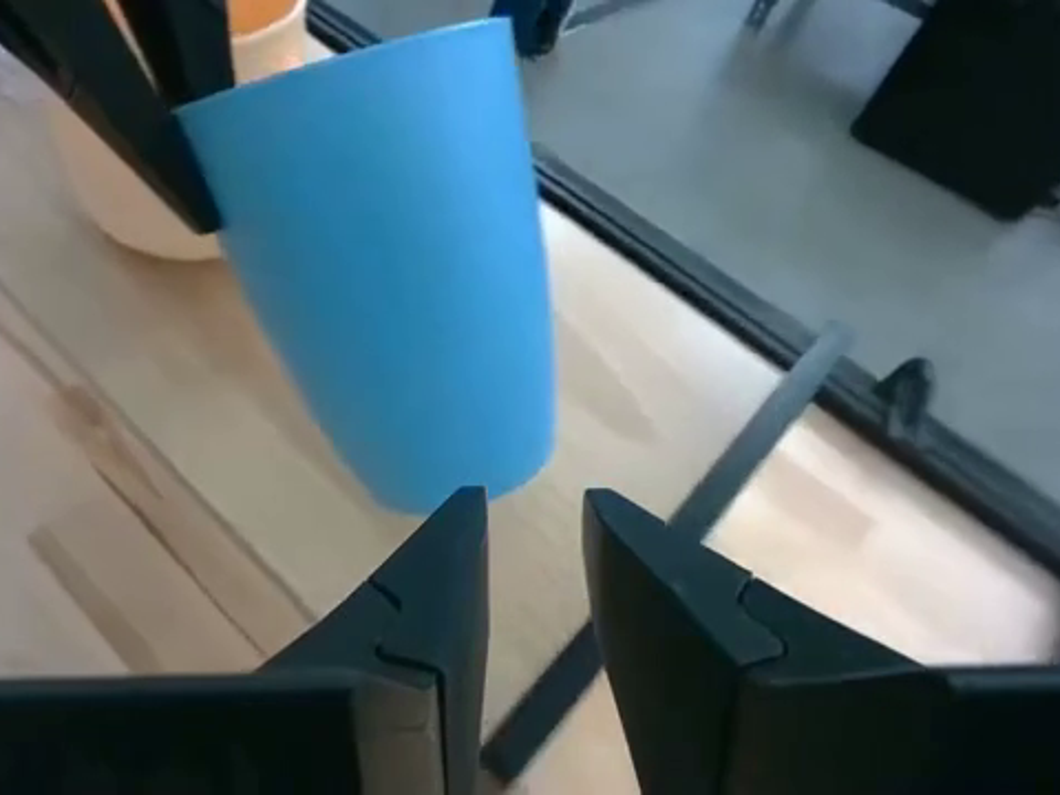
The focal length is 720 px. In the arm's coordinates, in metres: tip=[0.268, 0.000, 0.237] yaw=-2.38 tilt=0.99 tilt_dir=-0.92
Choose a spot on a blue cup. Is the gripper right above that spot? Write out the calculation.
Blue cup: at (363, 153)
Going straight down, the gripper lands at: (414, 770)
Error right in the image: about -0.035 m
Error up in the image: about 0.064 m
Image right, in the arm's axes = (cos(yaw), sin(yaw)) = (cos(-2.38), sin(-2.38)) = (-0.724, -0.690)
Image up, in the arm's axes = (-sin(yaw), cos(yaw)) = (0.690, -0.724)
Move = error right * image right + error up * image up = -0.035 * (-0.724, -0.690) + 0.064 * (0.690, -0.724) = (0.070, -0.022) m
New position = tip + move = (0.268, 0.000) + (0.070, -0.022) = (0.338, -0.022) m
Distance to move = sqrt(0.070^2 + (-0.022)^2) = 0.073 m
Lined up (within 0.02 m)? 0.073 >= 0.02, so no
